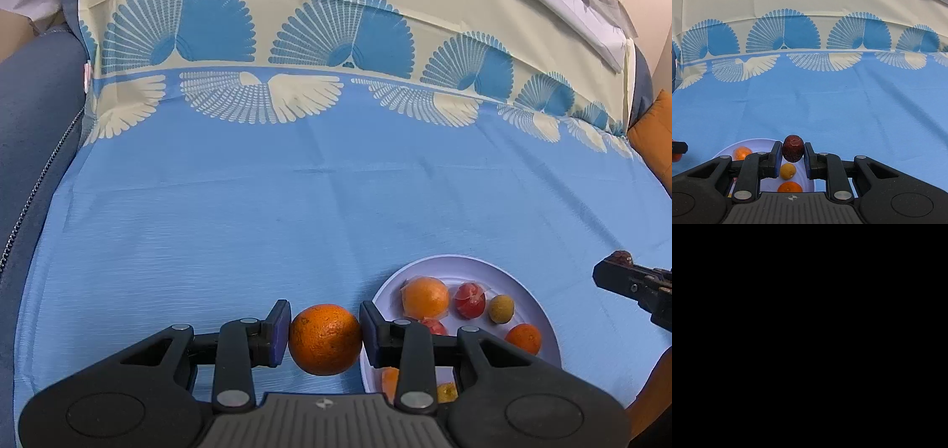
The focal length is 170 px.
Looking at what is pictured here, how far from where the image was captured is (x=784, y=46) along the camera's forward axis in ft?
1.917

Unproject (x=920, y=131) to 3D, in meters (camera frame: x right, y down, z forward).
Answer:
(0.241, 0.042, 0.310)

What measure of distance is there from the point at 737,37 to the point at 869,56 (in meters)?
0.488

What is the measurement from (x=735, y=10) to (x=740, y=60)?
0.196 meters

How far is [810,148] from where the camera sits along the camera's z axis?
0.125m

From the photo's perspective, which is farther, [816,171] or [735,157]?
[735,157]

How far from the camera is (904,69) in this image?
505mm

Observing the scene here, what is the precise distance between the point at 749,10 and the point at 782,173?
0.545 metres

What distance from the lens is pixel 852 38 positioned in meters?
0.584

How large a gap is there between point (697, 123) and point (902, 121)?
49.6cm

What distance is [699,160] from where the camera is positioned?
0.944ft

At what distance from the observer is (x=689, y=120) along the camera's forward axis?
1.236 feet

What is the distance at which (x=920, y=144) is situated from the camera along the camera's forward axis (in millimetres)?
286

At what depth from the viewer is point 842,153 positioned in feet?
0.974

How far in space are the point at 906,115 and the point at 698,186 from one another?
398 mm

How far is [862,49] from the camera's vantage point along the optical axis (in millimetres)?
603

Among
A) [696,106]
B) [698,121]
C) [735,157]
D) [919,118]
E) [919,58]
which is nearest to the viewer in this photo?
[735,157]

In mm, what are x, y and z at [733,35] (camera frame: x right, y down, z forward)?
(-277, -283, 536)

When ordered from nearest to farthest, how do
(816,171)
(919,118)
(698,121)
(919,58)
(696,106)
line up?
1. (816,171)
2. (919,118)
3. (698,121)
4. (696,106)
5. (919,58)

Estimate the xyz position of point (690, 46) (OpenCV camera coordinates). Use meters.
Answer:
(-0.467, -0.260, 0.513)

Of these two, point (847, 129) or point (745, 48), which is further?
point (745, 48)

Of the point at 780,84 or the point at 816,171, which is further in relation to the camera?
the point at 780,84

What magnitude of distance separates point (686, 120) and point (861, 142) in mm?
442
